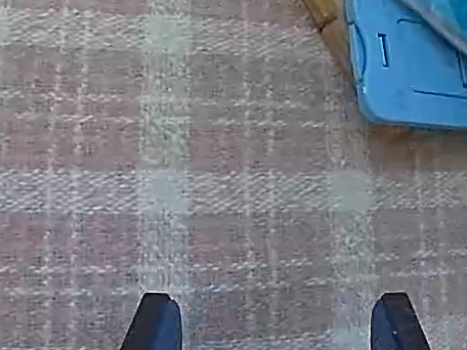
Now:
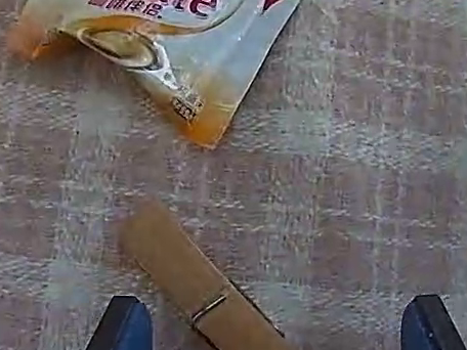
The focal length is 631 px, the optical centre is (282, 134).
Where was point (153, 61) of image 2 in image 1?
out of view
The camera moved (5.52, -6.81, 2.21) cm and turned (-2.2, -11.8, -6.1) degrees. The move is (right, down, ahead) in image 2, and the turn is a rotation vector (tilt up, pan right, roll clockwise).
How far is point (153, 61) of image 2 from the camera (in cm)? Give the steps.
Same point in image 1: out of view, so can't triangulate
Estimated depth ≈ 14.6 cm
